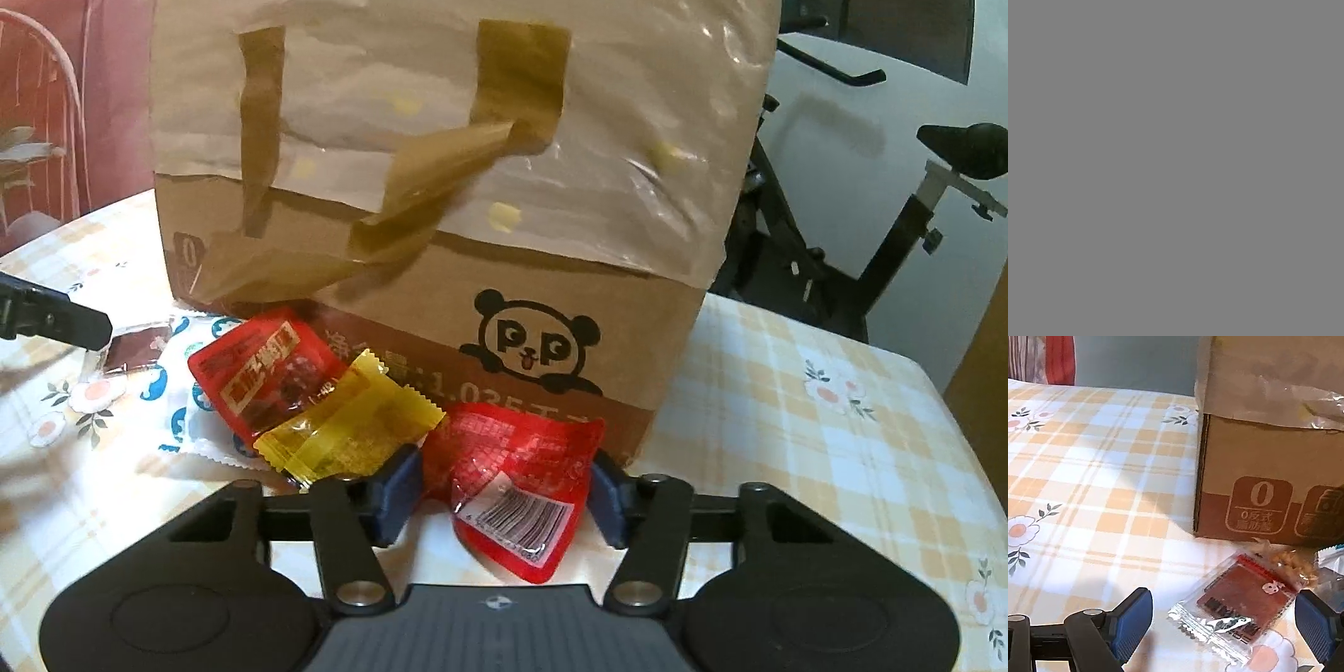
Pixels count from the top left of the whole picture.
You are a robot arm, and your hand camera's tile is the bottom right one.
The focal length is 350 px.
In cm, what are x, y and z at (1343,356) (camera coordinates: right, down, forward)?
(8.0, -7.4, 14.7)

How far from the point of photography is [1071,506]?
0.829 ft

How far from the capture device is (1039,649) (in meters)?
0.089

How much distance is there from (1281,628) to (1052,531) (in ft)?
0.528

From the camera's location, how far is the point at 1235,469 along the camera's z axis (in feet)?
0.644

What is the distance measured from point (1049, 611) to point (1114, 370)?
106.6cm

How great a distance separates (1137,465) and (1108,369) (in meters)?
0.914

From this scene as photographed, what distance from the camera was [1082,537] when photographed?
0.753 feet

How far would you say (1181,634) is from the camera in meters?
0.178

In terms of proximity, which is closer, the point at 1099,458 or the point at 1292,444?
the point at 1292,444

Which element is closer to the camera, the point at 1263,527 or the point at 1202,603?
the point at 1202,603

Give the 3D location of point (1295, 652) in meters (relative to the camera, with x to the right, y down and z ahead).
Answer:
(0.063, 0.080, 0.169)

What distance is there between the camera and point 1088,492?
267 millimetres

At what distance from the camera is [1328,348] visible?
0.146 meters

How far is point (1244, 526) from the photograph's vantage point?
0.722 ft

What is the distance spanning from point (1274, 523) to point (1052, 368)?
61.2cm

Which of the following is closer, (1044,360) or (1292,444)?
(1292,444)

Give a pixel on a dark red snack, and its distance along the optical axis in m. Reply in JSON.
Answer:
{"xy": [1235, 612], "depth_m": 0.189}
